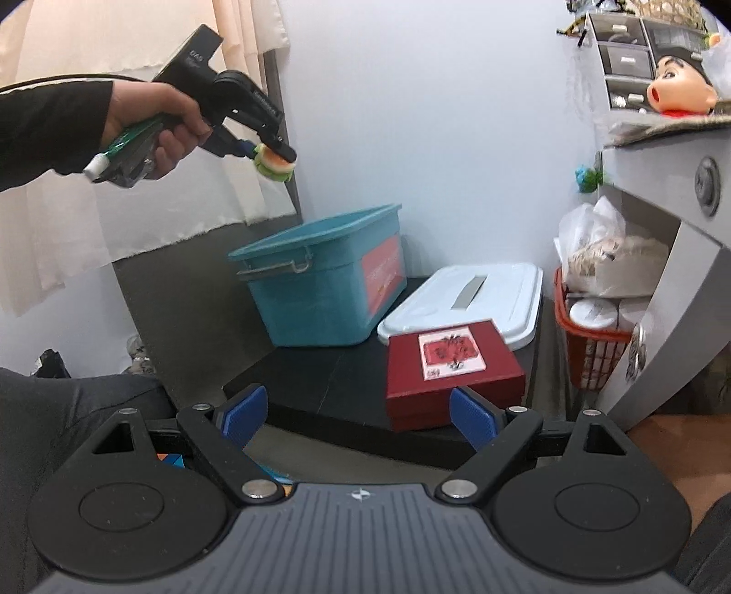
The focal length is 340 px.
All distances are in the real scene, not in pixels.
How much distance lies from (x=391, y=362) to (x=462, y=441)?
0.308ft

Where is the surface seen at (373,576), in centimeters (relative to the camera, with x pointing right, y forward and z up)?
(0.2, 3.6, -3.7)

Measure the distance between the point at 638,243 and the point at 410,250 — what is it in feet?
1.514

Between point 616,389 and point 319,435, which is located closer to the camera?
point 616,389

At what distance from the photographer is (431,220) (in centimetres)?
61.3

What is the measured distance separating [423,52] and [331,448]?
2.078ft

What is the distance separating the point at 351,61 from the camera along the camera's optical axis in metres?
0.546

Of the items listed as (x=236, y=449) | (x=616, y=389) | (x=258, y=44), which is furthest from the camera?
(x=258, y=44)

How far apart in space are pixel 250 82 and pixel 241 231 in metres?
0.317

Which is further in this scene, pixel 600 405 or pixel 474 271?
pixel 474 271

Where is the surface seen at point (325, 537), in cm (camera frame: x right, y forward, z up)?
(-0.6, 4.4, -3.6)

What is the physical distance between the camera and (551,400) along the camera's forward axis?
325 mm

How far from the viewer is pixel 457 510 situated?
5.1cm

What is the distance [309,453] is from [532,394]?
24.2 cm

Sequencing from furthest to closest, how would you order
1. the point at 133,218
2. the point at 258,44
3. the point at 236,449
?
the point at 258,44
the point at 133,218
the point at 236,449

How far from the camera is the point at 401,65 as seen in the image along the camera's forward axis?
0.503 meters

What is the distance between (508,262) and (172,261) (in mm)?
546

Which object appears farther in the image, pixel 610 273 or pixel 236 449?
pixel 610 273

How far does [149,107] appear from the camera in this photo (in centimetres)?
20.4

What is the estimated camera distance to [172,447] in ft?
0.255

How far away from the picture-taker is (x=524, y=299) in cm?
40.3

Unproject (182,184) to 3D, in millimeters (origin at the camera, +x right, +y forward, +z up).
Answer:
(-279, 452, 197)

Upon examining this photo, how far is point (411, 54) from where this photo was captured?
483 millimetres
